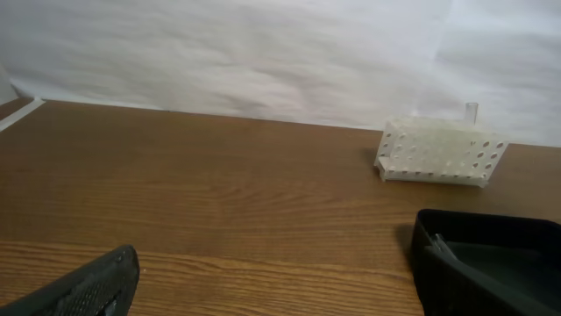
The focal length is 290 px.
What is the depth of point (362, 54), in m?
0.559
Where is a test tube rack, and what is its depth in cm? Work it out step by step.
Pixel: (441, 156)
Edges: (381, 138), (506, 147)
Apparent span = √((506 − 381)² + (147 − 138)²) = 125 px
True span ≈ 19.1 cm
Distance from the camera = focal length × true span ÷ apparent span = 290 × 19.1 ÷ 125 = 44.3 cm
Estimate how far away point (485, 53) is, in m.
0.550
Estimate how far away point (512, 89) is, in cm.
58.3
